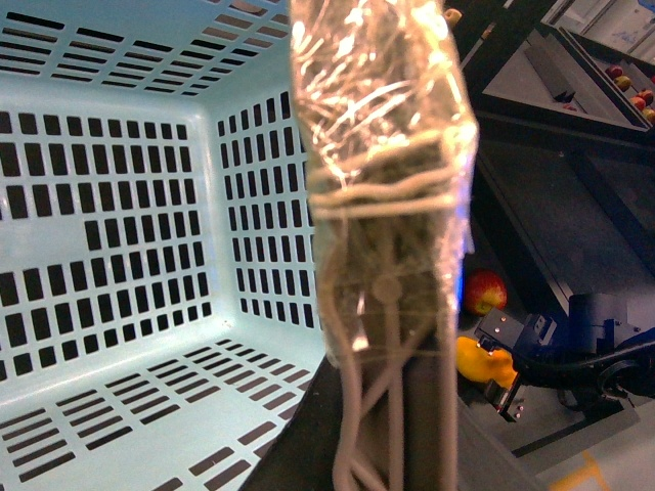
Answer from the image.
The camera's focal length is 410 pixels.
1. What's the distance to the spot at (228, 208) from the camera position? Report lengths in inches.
About 13.7 inches.
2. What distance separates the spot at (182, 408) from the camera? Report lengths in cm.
About 25.7 centimeters.
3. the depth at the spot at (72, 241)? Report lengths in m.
About 0.285 meters.
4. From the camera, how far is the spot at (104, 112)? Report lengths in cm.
About 29.8 centimeters.
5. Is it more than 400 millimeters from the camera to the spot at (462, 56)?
Yes.
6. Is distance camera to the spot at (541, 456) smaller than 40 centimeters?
No.
